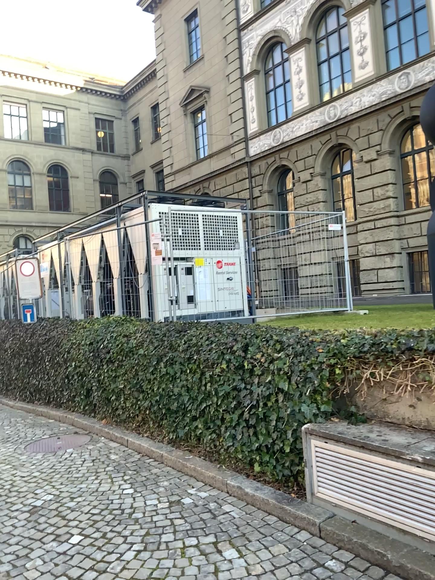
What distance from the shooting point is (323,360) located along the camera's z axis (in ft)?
11.4

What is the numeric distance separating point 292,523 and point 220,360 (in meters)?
1.59

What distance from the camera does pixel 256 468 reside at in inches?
149

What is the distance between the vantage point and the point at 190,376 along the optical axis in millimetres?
4699

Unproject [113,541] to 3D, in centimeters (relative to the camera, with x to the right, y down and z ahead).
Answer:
(-67, 168, 313)

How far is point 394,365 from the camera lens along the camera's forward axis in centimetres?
314

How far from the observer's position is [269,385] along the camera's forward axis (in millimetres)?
3824

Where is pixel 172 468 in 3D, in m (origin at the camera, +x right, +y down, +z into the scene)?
(-0.39, 1.63, 4.22)

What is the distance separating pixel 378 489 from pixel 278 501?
2.65ft

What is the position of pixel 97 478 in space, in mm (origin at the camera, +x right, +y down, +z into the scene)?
(-1034, 1688, 4176)

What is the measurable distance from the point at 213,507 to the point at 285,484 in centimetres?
56

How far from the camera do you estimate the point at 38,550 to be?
311cm

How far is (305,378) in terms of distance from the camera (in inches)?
140

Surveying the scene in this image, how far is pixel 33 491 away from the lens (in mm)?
3990

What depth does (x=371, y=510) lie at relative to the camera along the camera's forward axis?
2.92 metres
